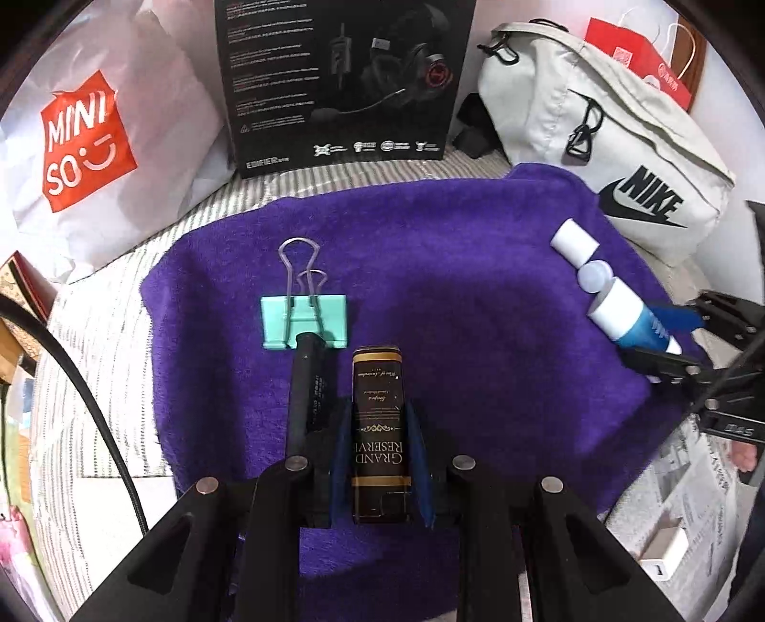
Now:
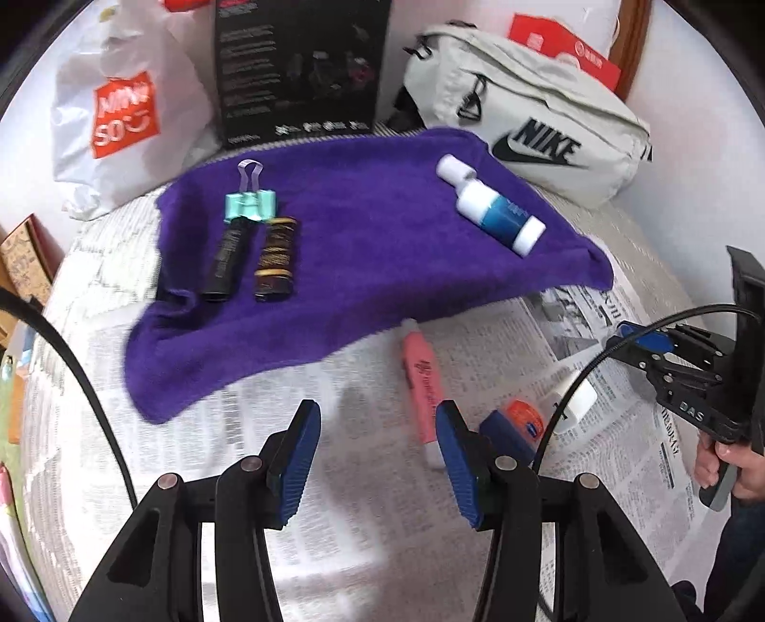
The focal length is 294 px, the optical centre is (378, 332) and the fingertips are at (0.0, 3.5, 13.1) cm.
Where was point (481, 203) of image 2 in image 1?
[624, 317]
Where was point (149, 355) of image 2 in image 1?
out of view
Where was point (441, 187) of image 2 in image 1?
[555, 263]
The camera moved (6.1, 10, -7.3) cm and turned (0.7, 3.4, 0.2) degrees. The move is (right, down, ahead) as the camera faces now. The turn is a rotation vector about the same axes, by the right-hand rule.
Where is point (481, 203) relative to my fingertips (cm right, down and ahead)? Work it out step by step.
Same point in image 1: (624, 317)
Lens distortion: too large to triangulate
Depth ≈ 22.1 cm
Right of the camera ≈ 8.7 cm
Down from the camera ≈ -10.9 cm
Offset = (right, down, depth) − fingertips = (8.7, -10.9, 22.1) − (0.0, 3.5, 13.1) = (8.7, -14.4, 9.0) cm
Would closing now pinch that exact spot? no
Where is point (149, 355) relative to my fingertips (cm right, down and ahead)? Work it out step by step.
Same point in image 1: out of view, so can't triangulate
Depth ≈ 11.7 cm
Right of the camera ≈ -11.7 cm
Down from the camera ≈ 1.2 cm
Offset = (right, down, depth) − fingertips = (-11.7, 1.2, 11.7) − (0.0, 3.5, 13.1) = (-11.7, -2.3, -1.4) cm
Would closing now pinch that exact spot? no
